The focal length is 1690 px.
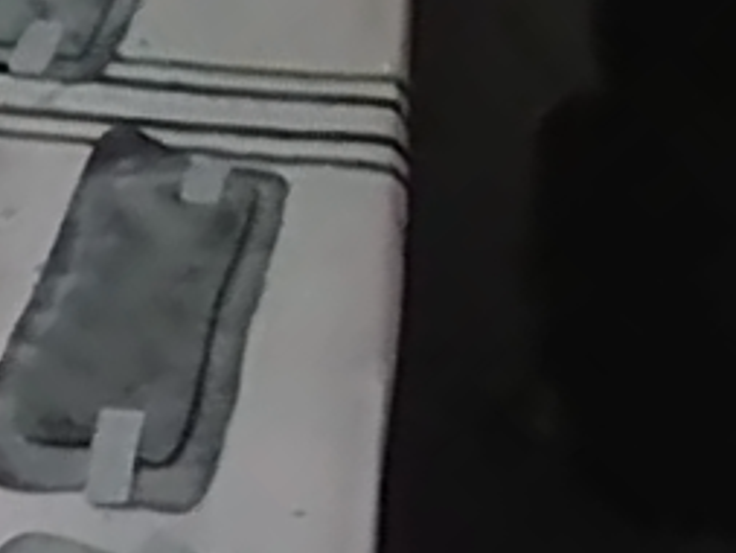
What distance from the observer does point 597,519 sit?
1.51 meters

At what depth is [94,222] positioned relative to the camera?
2.617ft

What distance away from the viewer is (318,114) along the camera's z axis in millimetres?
898

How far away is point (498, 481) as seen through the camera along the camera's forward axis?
5.040 ft

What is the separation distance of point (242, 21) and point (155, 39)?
52 millimetres

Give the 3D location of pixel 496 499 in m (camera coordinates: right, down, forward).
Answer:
(0.113, 0.200, 1.542)

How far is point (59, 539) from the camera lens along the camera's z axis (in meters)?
0.64

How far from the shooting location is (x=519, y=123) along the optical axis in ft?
5.50

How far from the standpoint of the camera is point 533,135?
1.69 meters

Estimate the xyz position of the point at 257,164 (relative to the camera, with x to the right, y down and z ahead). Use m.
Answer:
(-0.056, -0.056, 0.848)

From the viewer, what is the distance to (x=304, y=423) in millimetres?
703

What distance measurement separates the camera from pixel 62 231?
31.18 inches

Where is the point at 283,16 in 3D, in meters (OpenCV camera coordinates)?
(-0.050, -0.153, 1.000)

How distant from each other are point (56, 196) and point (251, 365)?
15.2 centimetres
